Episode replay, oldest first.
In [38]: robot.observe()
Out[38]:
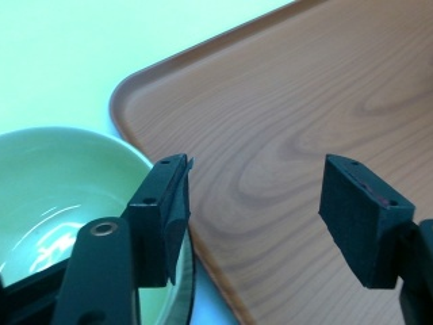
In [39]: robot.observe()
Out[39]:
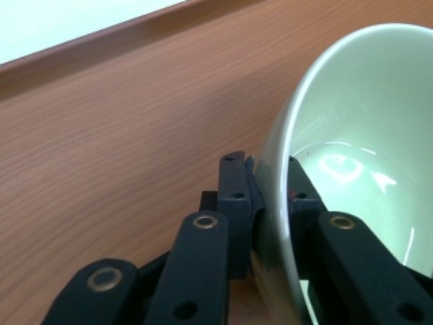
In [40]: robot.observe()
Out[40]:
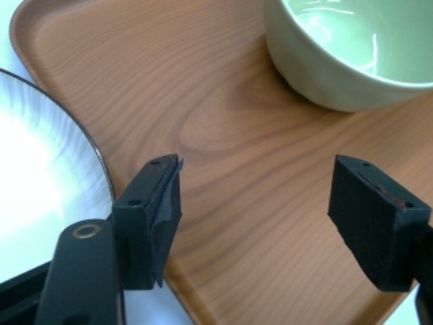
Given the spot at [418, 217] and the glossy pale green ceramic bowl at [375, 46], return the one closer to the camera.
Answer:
spot at [418, 217]
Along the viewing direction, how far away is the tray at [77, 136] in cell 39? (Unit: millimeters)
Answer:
125
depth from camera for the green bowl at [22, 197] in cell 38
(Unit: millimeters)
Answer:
160
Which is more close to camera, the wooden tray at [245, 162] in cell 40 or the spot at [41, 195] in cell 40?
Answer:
spot at [41, 195] in cell 40
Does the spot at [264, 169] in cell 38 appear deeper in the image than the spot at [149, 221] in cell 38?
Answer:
yes
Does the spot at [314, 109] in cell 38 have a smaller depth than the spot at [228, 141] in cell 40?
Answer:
no
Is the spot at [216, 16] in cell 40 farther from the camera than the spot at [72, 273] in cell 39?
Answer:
yes
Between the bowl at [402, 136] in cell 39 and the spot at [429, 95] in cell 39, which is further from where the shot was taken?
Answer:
bowl at [402, 136] in cell 39
